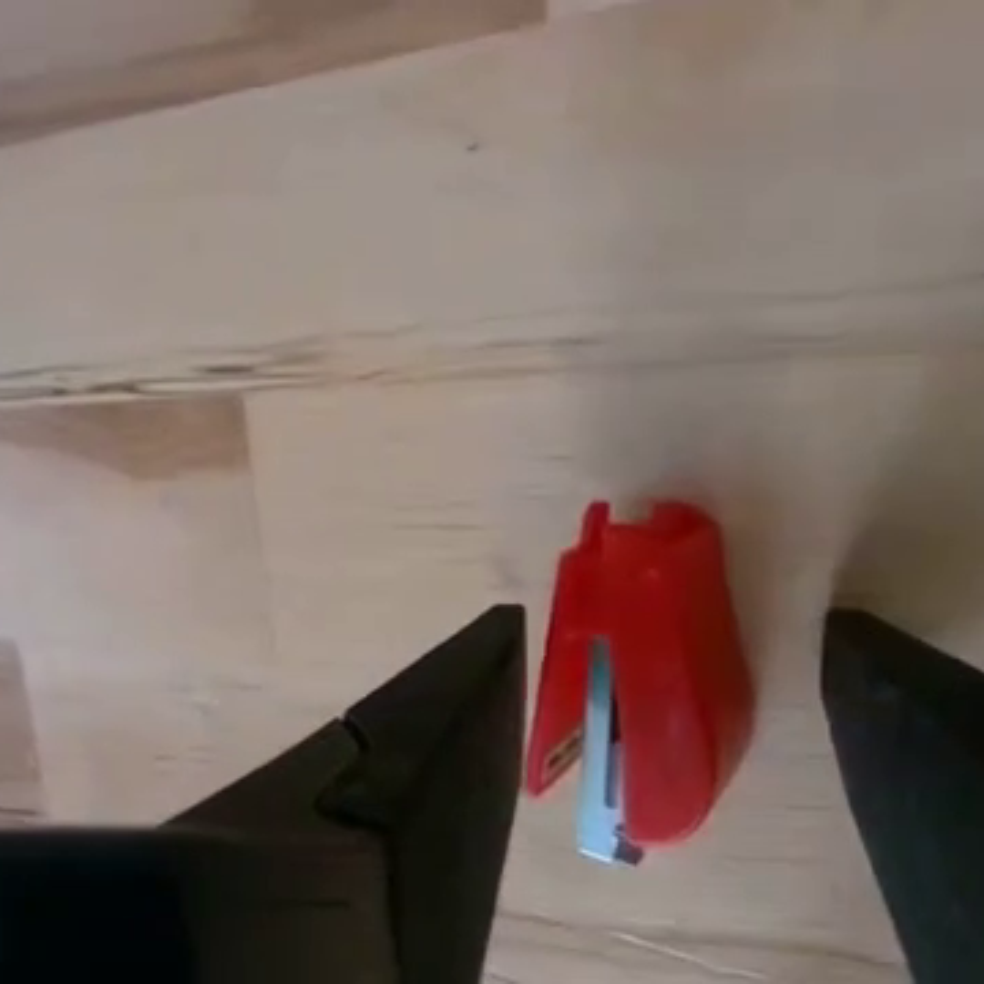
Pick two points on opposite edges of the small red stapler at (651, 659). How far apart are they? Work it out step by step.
Physical span ~ 4.4 cm
Opposite edges: (616, 862), (679, 501)
Span in the image = sqrt((679 - 616)**2 + (862 - 501)**2) = 366 px
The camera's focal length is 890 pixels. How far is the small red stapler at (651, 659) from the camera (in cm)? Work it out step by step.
Depth = focal length * physical span / span in the image = 890 * 4.4 / 366 = 10.7 cm
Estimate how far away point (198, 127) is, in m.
0.131
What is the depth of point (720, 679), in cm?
10.4
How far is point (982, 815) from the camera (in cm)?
7.3
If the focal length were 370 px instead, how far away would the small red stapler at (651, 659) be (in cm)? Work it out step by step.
Depth = focal length * physical span / span in the image = 370 * 4.4 / 366 = 4.4 cm
